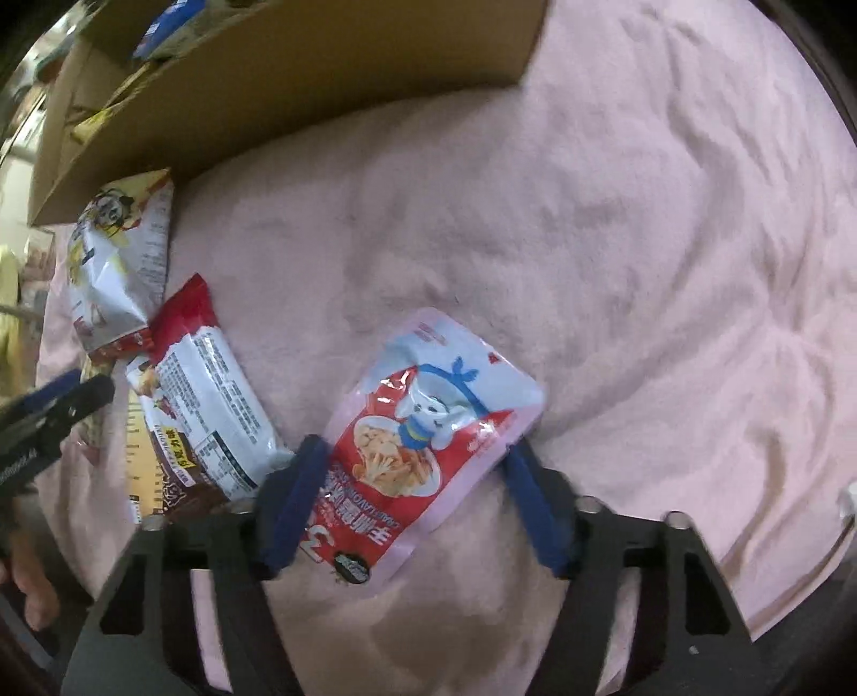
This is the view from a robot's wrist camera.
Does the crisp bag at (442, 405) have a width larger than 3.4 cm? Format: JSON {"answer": true}
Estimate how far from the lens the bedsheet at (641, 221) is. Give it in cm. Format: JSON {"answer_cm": 9.1}
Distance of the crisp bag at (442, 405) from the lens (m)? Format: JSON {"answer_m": 0.099}
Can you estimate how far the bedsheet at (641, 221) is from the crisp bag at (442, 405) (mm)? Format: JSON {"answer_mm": 97}
